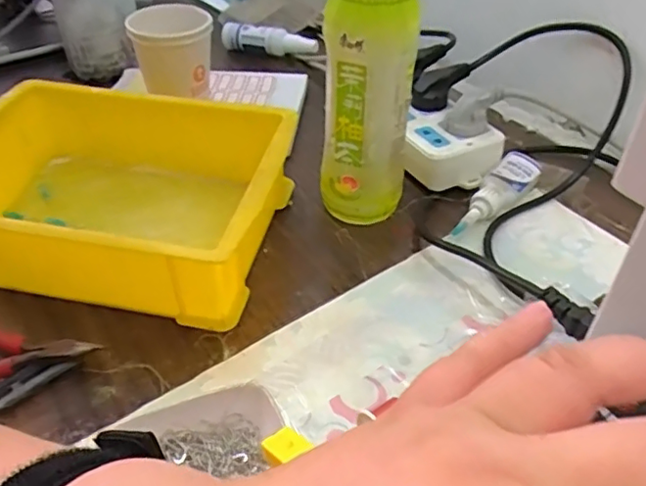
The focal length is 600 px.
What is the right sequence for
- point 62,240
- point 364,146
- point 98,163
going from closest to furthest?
1. point 62,240
2. point 364,146
3. point 98,163

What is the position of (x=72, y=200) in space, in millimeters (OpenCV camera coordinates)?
(-213, -36, 508)

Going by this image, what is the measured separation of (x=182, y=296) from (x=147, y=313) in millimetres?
45

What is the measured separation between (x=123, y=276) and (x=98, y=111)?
186 millimetres

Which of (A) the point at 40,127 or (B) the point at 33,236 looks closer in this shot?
(B) the point at 33,236

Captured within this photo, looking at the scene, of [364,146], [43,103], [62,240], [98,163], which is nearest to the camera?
[62,240]

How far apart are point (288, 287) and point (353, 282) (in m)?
0.05

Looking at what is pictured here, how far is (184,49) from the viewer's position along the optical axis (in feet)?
1.77

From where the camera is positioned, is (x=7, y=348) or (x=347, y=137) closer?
(x=7, y=348)

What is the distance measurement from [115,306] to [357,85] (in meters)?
0.22

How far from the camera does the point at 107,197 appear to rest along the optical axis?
0.51 m

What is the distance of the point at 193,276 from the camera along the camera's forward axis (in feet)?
1.18

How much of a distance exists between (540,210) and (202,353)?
29.7 centimetres

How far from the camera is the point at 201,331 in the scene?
39.5cm

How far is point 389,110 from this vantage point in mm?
420

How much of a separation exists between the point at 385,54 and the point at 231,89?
0.898ft

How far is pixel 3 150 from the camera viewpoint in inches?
18.43

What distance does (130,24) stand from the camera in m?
0.52

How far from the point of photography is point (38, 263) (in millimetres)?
390

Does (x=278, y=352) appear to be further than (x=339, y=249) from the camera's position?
No

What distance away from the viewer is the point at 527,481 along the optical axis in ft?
0.40

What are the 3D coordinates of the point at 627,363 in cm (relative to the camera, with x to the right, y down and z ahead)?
(7.2, 2.8, 14.0)

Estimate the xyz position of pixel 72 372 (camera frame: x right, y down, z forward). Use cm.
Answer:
(-15.5, 8.0, 37.1)
